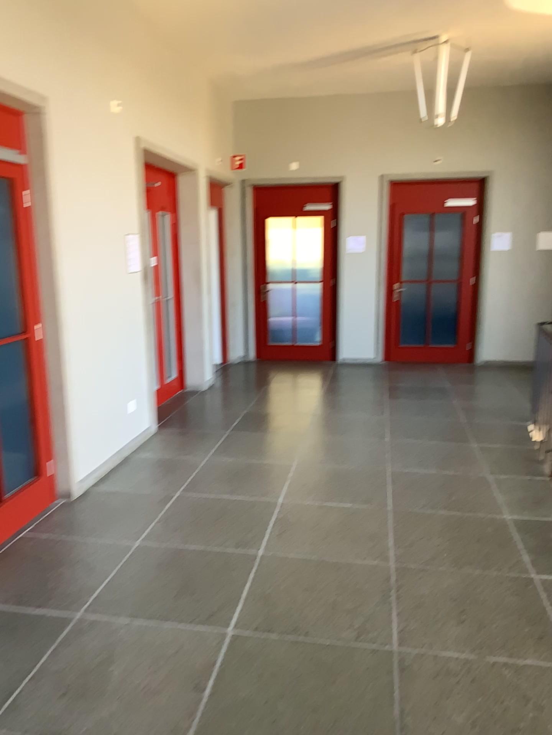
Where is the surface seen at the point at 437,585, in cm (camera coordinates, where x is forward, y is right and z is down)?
(291, 77, 108)

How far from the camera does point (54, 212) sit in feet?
11.9

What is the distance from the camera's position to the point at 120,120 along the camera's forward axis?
4.58 m

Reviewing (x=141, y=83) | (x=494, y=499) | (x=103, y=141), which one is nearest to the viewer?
(x=494, y=499)

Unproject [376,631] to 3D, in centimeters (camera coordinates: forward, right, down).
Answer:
(256, 43, 115)

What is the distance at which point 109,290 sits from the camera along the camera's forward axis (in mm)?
4473

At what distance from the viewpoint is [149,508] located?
375 cm

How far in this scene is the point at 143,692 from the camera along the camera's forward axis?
222cm

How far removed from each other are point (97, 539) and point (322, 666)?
5.05 ft

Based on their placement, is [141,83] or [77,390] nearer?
[77,390]

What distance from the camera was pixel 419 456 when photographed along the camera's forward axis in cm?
460

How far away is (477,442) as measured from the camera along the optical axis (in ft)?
15.9

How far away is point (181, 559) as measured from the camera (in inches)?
124

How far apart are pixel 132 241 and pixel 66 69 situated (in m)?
1.43

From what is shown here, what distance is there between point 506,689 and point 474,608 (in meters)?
0.50

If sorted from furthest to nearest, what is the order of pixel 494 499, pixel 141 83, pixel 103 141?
1. pixel 141 83
2. pixel 103 141
3. pixel 494 499

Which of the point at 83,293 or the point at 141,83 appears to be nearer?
the point at 83,293

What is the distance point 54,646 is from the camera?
2477mm

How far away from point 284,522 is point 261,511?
208mm

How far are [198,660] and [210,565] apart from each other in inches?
28.0

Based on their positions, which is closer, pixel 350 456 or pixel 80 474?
pixel 80 474

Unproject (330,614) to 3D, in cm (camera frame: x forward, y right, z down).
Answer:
(268, 25, 112)

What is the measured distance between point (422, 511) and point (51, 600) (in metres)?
2.12
